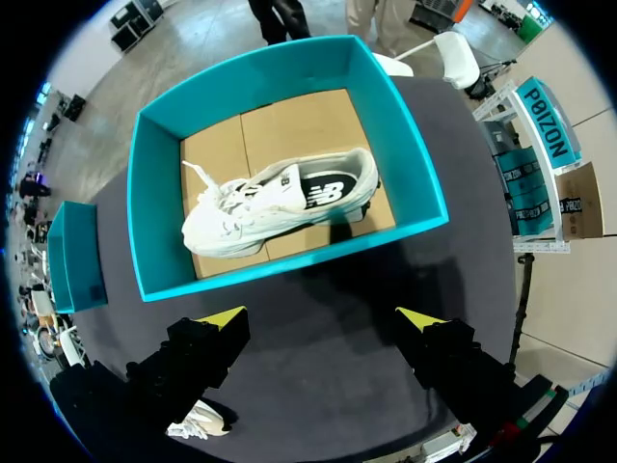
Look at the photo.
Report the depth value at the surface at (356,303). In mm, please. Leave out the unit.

315

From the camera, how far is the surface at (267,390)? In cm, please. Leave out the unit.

30.7

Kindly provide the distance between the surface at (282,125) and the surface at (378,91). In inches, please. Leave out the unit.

7.0

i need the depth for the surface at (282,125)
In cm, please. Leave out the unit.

31.6

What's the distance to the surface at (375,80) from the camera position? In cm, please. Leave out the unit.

20.6

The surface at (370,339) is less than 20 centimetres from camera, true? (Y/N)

N.

